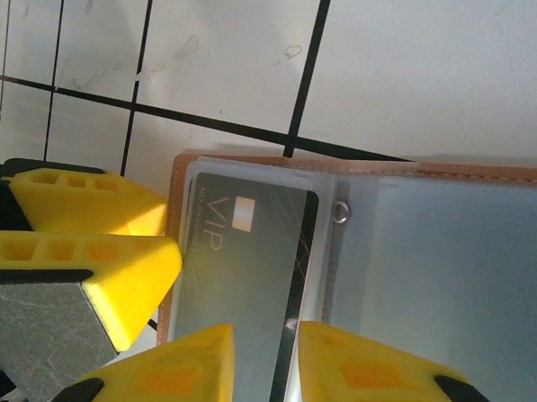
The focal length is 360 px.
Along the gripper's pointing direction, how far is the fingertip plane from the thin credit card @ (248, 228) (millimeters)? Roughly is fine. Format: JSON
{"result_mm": 37}
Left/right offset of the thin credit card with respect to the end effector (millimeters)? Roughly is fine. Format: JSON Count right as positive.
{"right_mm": -5}
